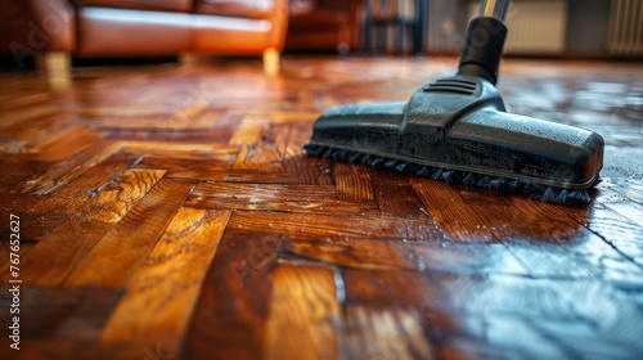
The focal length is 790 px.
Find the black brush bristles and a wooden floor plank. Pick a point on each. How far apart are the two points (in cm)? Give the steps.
Black brush bristles: at (458, 178), depth ≈ 76.9 cm
Wooden floor plank: at (273, 198), depth ≈ 73.0 cm
Difference in the image plane ≈ 17.8 cm
Depth difference = 76.9 - 73.0 = 3.9 cm
Distance = sqrt(difference in the image plane^2 + depth difference^2) = sqrt(17.8^2 + 3.9^2) = 18.2 cm
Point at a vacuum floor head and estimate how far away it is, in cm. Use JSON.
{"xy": [463, 142], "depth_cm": 76.0}
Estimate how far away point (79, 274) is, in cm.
57.7
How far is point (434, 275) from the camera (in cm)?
57.8
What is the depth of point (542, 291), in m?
0.557
